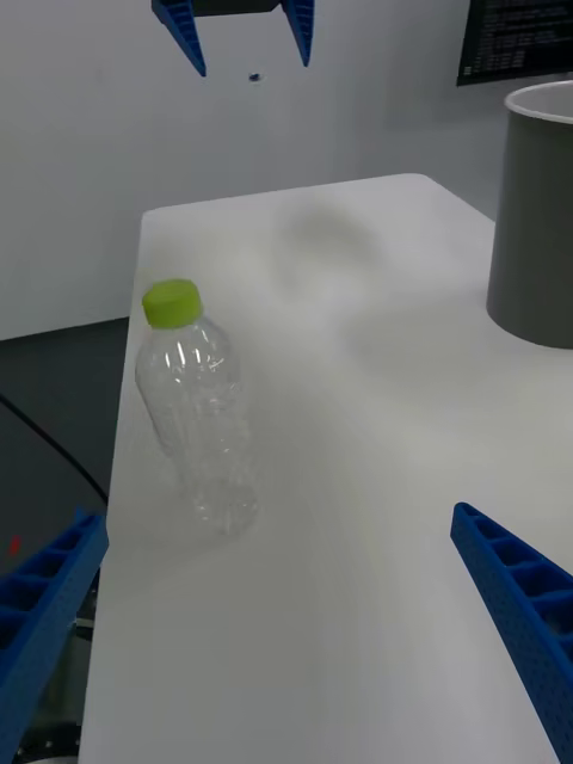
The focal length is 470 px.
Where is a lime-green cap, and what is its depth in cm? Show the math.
Position in the image: (172, 303)
Edges: (145, 310), (199, 297)
Size in pixels = √((199 − 145)² + (310 − 297)²) = 56 px
Real size ≈ 3.0 cm
Depth = focal length × real size ÷ size in pixels = 470 × 3.0 ÷ 56 = 25.2 cm
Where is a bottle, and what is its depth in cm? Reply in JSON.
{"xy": [190, 380], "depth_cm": 26.3}
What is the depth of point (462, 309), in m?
0.593
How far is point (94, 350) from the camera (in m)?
1.926
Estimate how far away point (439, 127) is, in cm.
182.6
